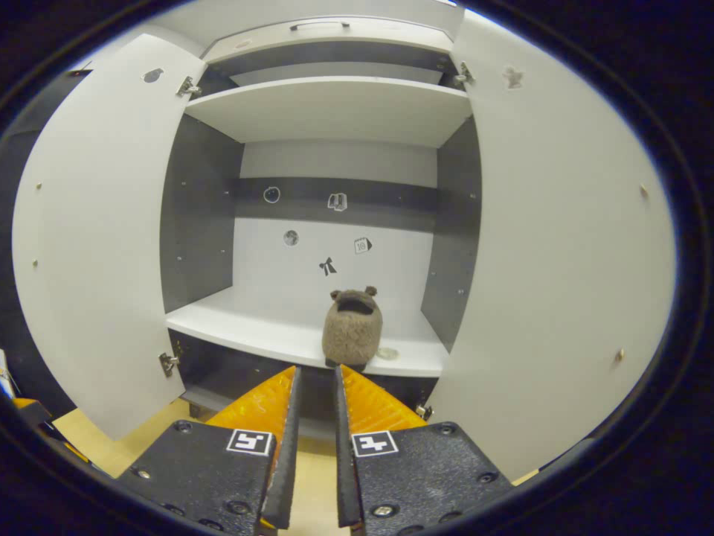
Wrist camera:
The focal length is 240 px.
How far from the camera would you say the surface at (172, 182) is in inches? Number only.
11.3
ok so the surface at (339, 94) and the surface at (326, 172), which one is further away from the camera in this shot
surface at (326, 172)
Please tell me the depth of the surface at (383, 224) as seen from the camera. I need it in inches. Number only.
20.7
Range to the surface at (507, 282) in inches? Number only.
7.4
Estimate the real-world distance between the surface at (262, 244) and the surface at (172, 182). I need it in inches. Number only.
11.5
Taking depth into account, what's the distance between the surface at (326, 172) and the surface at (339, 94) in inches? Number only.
9.3
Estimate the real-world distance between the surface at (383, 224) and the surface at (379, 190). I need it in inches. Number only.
3.4
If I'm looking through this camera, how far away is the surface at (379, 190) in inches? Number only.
20.1
